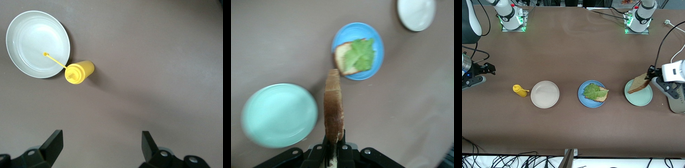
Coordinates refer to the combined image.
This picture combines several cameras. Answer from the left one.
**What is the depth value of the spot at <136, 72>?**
443 mm

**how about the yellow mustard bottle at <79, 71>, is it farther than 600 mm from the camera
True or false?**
False

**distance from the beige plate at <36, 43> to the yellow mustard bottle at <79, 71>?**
232 mm

